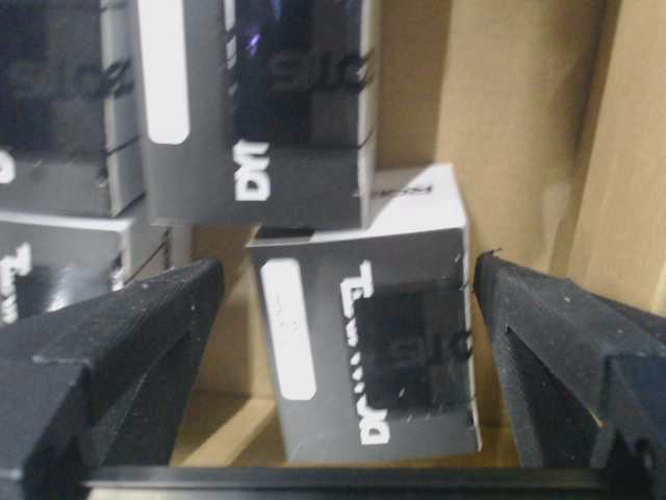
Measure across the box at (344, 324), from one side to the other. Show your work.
Physical size ≈ 4.7 cm
Edge pixels: (267, 336), (468, 306)
Apparent size = √((468 − 267)² + (336 − 306)²) = 203 px
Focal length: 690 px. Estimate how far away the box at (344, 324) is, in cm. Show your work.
Distance from the camera = focal length × physical size ÷ apparent size = 690 × 4.7 ÷ 203 = 16.0 cm
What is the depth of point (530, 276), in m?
0.134
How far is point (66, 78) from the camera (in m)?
0.138
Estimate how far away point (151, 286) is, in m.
0.127
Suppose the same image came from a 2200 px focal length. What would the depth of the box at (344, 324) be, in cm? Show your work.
Distance from the camera = focal length × physical size ÷ apparent size = 2200 × 4.7 ÷ 203 = 50.9 cm
